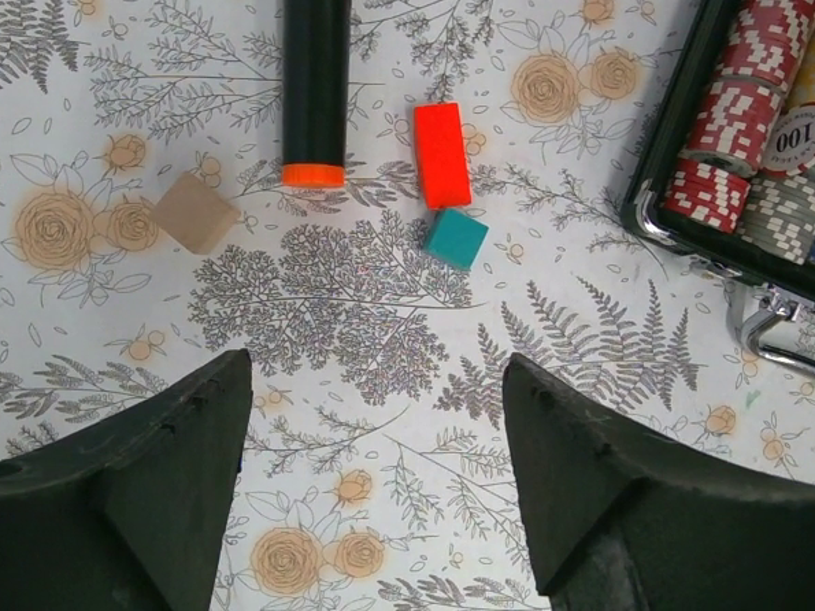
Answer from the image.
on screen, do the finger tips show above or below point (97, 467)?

above

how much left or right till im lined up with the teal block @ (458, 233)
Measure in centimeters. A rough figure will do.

4 cm to the right

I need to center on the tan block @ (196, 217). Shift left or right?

left

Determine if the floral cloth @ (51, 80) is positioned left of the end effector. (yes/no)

yes

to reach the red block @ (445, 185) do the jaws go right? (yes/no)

yes

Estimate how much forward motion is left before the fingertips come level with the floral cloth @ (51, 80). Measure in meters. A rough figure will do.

roughly 0.20 m

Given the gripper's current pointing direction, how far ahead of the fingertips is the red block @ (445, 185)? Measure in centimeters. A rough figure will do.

roughly 16 cm

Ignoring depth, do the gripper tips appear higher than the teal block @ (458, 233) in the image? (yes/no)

no

